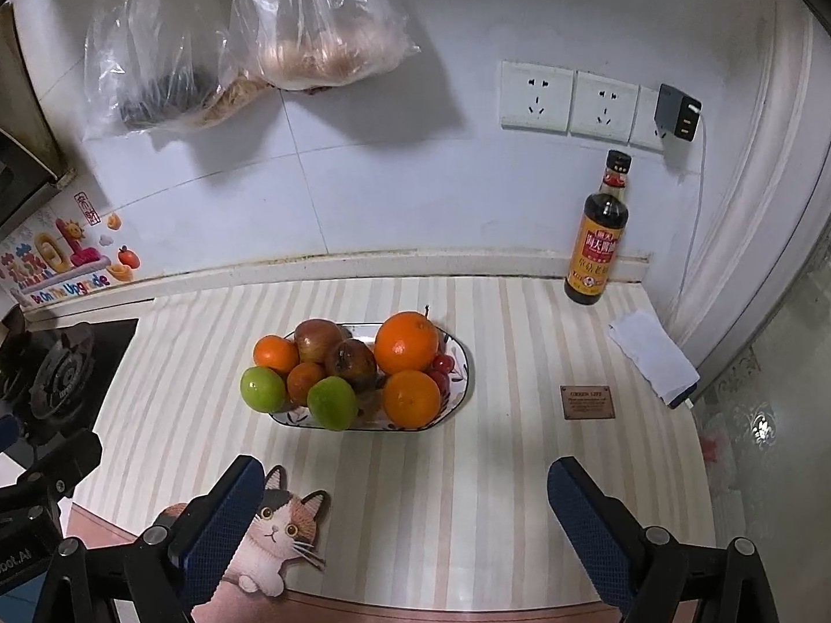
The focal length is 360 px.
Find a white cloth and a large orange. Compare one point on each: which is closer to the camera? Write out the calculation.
White cloth: at (636, 332), depth ~ 45.8 cm
Large orange: at (405, 340), depth ~ 41.3 cm
Comparison: 41.3 < 45.8
Answer: large orange
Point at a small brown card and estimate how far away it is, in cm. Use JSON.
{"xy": [585, 403], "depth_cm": 42.2}
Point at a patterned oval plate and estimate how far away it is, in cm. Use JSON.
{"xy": [370, 419], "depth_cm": 43.3}
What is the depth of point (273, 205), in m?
0.484
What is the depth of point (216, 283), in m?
0.610
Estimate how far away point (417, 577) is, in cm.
33.0
